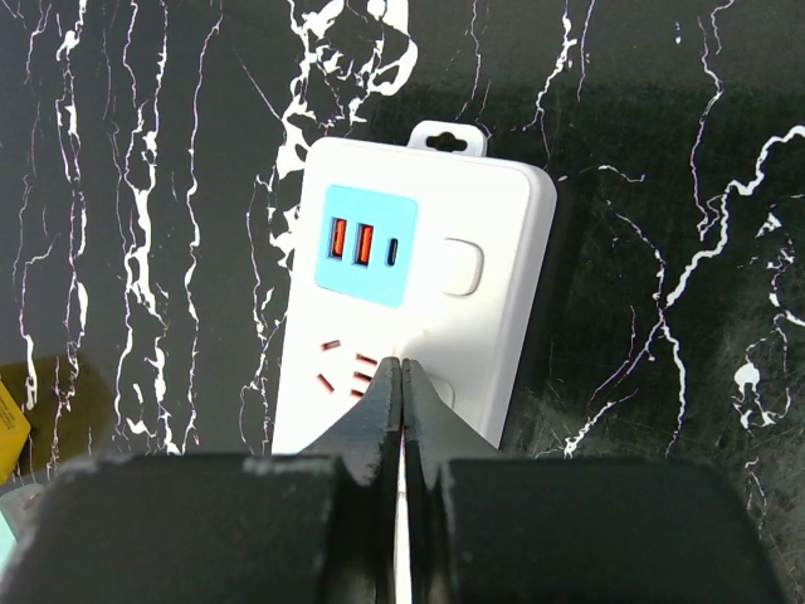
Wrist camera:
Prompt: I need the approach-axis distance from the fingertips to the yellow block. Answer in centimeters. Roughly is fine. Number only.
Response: 7

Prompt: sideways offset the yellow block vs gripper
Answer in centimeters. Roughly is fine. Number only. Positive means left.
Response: 26

